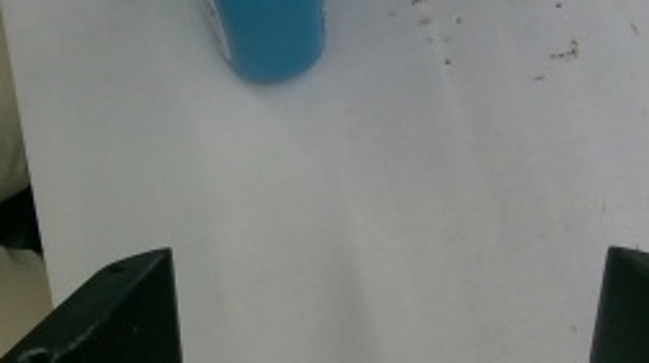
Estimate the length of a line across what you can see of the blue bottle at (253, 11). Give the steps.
Real size ≈ 4.3 cm
Edges: (209, 11), (323, 11)
Size in the image = 323 - 209 = 114 px
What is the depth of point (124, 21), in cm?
25.0
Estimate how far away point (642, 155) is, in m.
0.240
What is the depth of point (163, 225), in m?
0.232
